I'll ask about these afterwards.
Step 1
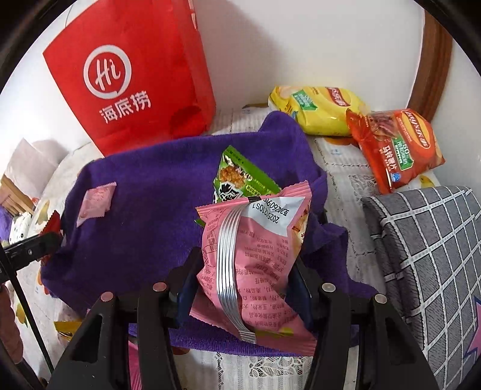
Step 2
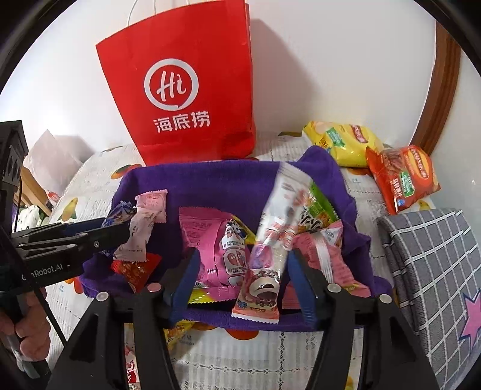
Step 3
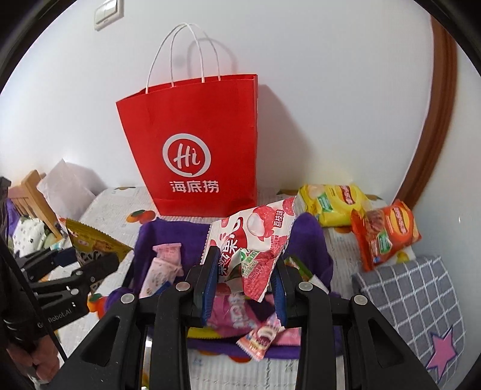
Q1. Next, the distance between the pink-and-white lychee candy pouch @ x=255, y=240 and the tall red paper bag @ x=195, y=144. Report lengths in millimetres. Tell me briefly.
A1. My estimate is 210 millimeters.

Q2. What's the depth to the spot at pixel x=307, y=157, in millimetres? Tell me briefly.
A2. The spot at pixel x=307, y=157 sits about 403 millimeters away.

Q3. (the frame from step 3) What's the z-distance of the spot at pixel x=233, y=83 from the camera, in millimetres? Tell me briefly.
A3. Maybe 202 millimeters.

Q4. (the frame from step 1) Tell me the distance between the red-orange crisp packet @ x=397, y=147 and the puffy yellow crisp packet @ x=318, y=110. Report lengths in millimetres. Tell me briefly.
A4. Straight line: 115 millimeters.

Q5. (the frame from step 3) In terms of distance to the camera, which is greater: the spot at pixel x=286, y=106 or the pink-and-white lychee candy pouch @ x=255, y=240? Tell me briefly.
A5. The spot at pixel x=286, y=106 is more distant.

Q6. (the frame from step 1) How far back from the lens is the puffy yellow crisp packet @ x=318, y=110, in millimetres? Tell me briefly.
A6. Close to 210 millimeters.

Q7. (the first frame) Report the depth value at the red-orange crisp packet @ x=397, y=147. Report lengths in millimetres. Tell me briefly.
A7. Somewhere near 160 millimeters.

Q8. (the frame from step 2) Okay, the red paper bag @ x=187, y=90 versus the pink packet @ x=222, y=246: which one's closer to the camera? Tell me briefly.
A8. The pink packet is closest.

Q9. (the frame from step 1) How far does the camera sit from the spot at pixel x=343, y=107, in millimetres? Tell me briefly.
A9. The spot at pixel x=343, y=107 sits about 219 millimeters away.

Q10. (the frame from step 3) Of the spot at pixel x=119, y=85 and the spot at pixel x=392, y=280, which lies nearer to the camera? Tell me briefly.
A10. Looks like the spot at pixel x=392, y=280.

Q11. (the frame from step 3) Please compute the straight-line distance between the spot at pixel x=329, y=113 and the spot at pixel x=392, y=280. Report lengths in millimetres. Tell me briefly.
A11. Roughly 349 millimeters in a straight line.

